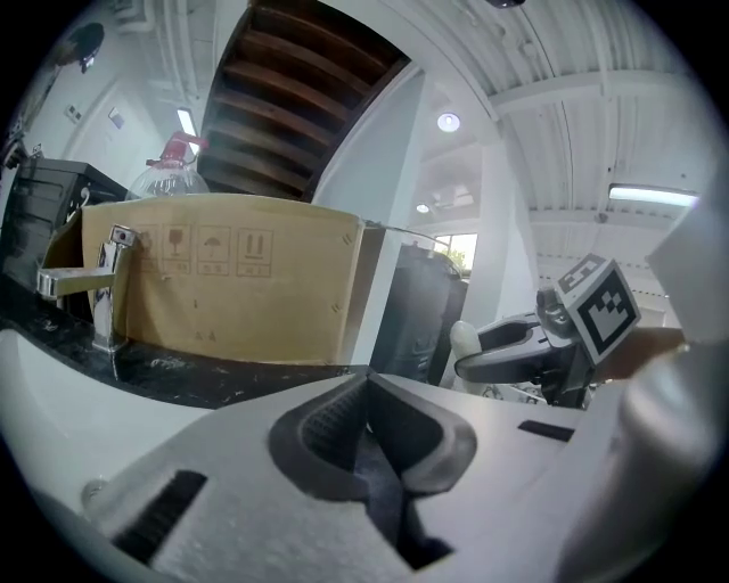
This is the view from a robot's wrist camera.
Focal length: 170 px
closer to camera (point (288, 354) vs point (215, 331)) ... Point (215, 331)
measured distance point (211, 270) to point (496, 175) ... 70.3 inches
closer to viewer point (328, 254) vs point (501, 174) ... Point (328, 254)
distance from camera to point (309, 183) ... 64.6 inches
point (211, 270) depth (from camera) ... 7.7 inches
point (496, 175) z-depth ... 41.1 inches
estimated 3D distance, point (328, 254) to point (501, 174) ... 63.7 inches
